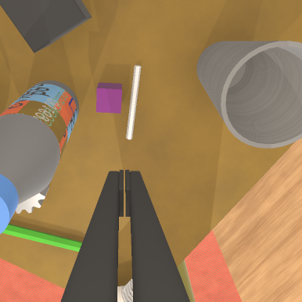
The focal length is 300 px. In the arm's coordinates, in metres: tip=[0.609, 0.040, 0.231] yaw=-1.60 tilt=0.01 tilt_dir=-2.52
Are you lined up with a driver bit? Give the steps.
Driver bit: at (133, 101)
Where the gripper would land: (122, 91)
Offset right in the image ≈ 0.010 m
Offset up in the image ≈ -0.008 m
Image right, in the arm's axes = (cos(yaw), sin(yaw)) = (cos(-1.60), sin(-1.60)) = (-0.029, -1.000)
Image up, in the arm's axes = (-sin(yaw), cos(yaw)) = (1.000, -0.029)
Move = offset right · image right + offset up · image up = 0.010 · (-0.029, -1.000) + (-0.008) · (1.000, -0.029) = (-0.008, -0.010) m
New position = tip + move = (0.609, 0.040) + (-0.008, -0.010) = (0.601, 0.030) m
Length of the move = √((-0.008)² + (-0.010)²) = 0.013 m
Lined up (within 0.02 m)? 0.013 < 0.02, so yes
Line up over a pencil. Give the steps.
Pencil: at (42, 237)
Where the gripper would land: (122, 91)
Offset right in the image ≈ -0.087 m
Offset up in the image ≈ -0.162 m
Image right, in the arm's axes = (cos(yaw), sin(yaw)) = (cos(-1.60), sin(-1.60)) = (-0.029, -1.000)
Image up, in the arm's axes = (-sin(yaw), cos(yaw)) = (1.000, -0.029)
Move = offset right · image right + offset up · image up = -0.087 · (-0.029, -1.000) + (-0.162) · (1.000, -0.029) = (-0.159, 0.092) m
New position = tip + move = (0.609, 0.040) + (-0.159, 0.092) = (0.450, 0.132) m
Length of the move = √((-0.159)² + 0.092²) = 0.184 m
Already lined up (within 0.02 m)? 0.184 ≥ 0.02, so no
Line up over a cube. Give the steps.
Cube: at (109, 97)
Where the gripper would land: (122, 91)
Offset right in the image ≈ -0.012 m
Offset up in the image ≈ 0.000 m
Image right, in the arm's axes = (cos(yaw), sin(yaw)) = (cos(-1.60), sin(-1.60)) = (-0.029, -1.000)
Image up, in the arm's axes = (-sin(yaw), cos(yaw)) = (1.000, -0.029)
Move = offset right · image right + offset up · image up = -0.012 · (-0.029, -1.000) + 0.000 · (1.000, -0.029) = (0.000, 0.012) m
New position = tip + move = (0.609, 0.040) + (0.000, 0.012) = (0.609, 0.052) m
Length of the move = √(0.000² + 0.012²) = 0.012 m
Already lined up (within 0.02 m)? 0.012 < 0.02, so yes
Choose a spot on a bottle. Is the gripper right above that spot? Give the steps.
Bottle: at (12, 161)
Where the gripper would land: (122, 91)
Offset right in the image ≈ -0.058 m
Offset up in the image ≈ -0.002 m
Image right, in the arm's axes = (cos(yaw), sin(yaw)) = (cos(-1.60), sin(-1.60)) = (-0.029, -1.000)
Image up, in the arm's axes = (-sin(yaw), cos(yaw)) = (1.000, -0.029)
Move = offset right · image right + offset up · image up = -0.058 · (-0.029, -1.000) + (-0.002) · (1.000, -0.029) = (0.000, 0.058) m
New position = tip + move = (0.609, 0.040) + (0.000, 0.058) = (0.609, 0.098) m
Length of the move = √(0.000² + 0.058²) = 0.058 m
Lined up (within 0.02 m)? 0.058 ≥ 0.02, so no
